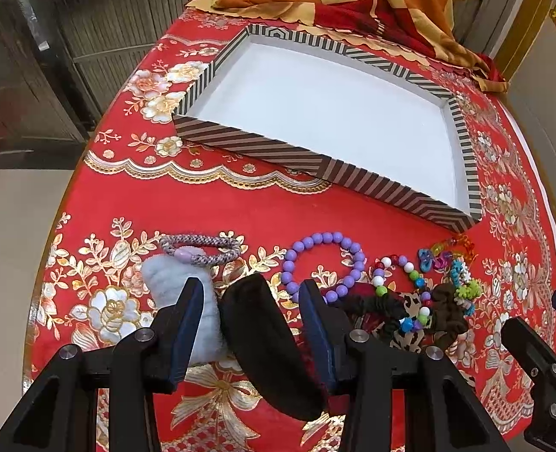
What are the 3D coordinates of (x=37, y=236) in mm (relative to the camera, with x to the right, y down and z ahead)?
(-1247, 59, 950)

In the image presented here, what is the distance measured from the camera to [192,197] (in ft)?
0.74

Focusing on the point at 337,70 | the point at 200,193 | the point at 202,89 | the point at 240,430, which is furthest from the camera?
the point at 337,70

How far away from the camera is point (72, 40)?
1.891 ft

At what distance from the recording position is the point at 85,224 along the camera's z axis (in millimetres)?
199

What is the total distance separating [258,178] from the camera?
0.24 m

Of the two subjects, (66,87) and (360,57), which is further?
(66,87)

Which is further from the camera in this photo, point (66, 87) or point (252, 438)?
point (66, 87)

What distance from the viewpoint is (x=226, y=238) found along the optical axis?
20.9 cm

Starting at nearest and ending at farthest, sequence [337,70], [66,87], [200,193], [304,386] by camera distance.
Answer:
1. [304,386]
2. [200,193]
3. [337,70]
4. [66,87]

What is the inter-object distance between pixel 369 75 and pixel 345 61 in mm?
41

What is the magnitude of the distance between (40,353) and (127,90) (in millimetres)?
314

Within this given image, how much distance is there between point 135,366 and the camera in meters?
0.06

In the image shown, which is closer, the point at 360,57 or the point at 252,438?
the point at 252,438

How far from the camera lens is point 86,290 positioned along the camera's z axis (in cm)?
18.0

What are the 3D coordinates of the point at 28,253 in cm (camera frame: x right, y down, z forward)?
(-129.2, 15.3, 90.6)

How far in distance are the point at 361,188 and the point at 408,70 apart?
23.2cm

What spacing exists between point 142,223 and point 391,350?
8.39 inches

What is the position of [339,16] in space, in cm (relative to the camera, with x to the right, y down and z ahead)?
(13.1, -39.8, 37.7)

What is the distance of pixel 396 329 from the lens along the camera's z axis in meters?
0.17

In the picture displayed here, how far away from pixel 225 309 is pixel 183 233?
0.297 feet

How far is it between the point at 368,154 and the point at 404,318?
17.1 centimetres

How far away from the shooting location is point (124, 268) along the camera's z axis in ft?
0.64
